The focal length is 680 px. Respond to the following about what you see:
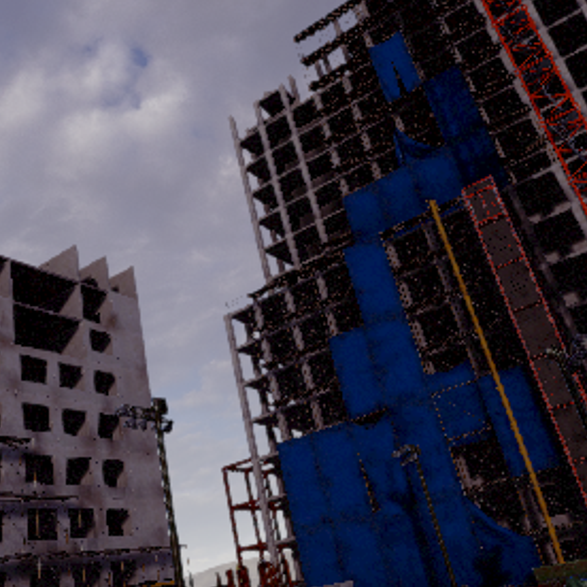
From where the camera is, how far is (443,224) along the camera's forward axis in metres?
66.8

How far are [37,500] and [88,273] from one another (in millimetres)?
25644

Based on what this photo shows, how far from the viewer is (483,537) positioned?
183 ft

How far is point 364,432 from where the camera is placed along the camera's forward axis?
6230cm

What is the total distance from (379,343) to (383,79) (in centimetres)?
3025

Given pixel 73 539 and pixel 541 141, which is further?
pixel 541 141

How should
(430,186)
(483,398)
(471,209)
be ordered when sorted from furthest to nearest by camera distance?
1. (430,186)
2. (471,209)
3. (483,398)

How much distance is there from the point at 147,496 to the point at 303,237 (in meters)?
34.7

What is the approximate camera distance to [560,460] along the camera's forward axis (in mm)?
54297

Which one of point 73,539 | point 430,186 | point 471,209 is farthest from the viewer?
point 430,186

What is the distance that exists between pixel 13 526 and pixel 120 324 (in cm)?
2291

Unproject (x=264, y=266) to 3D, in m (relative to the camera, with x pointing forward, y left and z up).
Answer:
(79.75, 3.68, 3.21)

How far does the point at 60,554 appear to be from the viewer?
159ft

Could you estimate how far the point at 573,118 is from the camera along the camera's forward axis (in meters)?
51.8

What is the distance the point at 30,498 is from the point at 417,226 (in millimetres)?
43306

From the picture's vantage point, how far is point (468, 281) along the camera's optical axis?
61084mm

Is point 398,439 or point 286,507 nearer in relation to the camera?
point 398,439

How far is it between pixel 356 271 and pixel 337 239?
8.40 m

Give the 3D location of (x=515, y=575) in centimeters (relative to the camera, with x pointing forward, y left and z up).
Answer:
(5385, -1612, -2080)

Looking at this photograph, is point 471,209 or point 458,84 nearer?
point 471,209

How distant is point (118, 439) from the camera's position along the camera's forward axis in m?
60.5

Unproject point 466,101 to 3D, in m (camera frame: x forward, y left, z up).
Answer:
(69.65, -16.93, 19.34)

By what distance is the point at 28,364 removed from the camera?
56.7 metres
